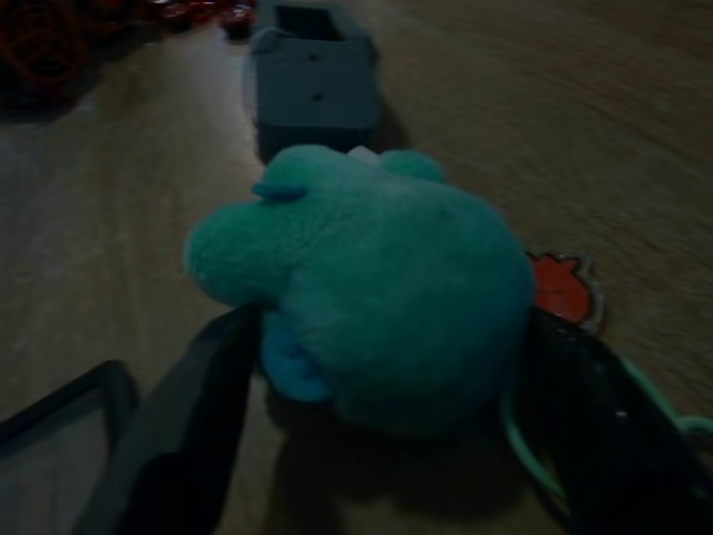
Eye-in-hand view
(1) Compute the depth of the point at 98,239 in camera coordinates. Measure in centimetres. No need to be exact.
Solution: 17 cm
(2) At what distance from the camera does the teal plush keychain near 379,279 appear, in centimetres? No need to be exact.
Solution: 9 cm
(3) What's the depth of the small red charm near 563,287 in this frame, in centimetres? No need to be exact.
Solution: 14 cm
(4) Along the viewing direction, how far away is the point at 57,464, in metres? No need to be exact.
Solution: 0.11 m
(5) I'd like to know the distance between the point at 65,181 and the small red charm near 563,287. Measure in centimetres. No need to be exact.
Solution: 21 cm
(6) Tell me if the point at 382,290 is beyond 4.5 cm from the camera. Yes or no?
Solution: Yes
